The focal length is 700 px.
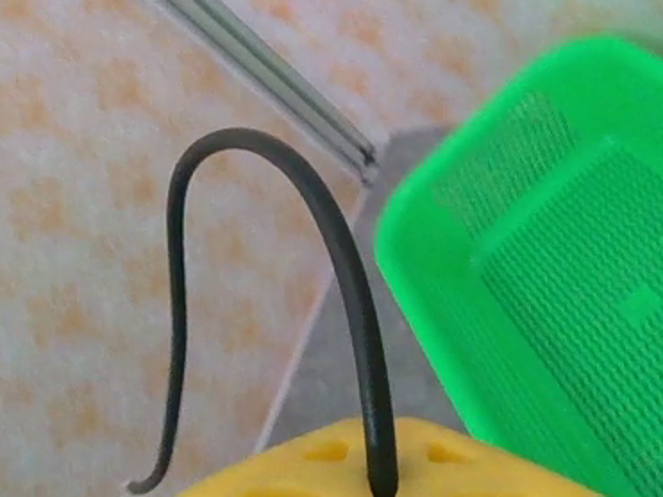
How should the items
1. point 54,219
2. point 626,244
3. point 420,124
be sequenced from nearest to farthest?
point 626,244 → point 54,219 → point 420,124

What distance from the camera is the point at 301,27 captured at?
719mm

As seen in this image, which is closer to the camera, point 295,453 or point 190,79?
point 295,453

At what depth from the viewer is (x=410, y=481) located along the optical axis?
0.07m

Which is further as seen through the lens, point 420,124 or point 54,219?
point 420,124

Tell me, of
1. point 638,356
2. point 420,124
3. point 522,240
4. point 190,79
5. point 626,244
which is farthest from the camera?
point 420,124

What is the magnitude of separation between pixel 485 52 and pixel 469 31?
0.03 meters

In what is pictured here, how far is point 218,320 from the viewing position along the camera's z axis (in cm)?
76.9

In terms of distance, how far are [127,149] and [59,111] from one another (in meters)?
0.07

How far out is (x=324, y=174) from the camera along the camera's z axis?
33.81 inches

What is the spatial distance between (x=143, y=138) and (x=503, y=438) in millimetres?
463

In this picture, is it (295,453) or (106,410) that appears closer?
(295,453)

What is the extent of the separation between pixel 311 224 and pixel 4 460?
1.297 feet

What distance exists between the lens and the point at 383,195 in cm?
78.4

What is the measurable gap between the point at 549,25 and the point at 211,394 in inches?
19.69

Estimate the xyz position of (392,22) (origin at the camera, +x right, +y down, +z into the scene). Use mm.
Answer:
(58, -218, 655)

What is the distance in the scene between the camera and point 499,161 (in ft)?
1.97

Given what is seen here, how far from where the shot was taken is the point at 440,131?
0.77 m

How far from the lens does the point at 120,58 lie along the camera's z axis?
68.9cm

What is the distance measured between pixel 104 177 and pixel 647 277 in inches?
19.43

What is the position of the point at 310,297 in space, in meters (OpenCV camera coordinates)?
(-0.024, 0.057, 0.851)

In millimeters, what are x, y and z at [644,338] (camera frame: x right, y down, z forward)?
(223, 65, 486)

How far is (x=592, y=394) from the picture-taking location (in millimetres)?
495
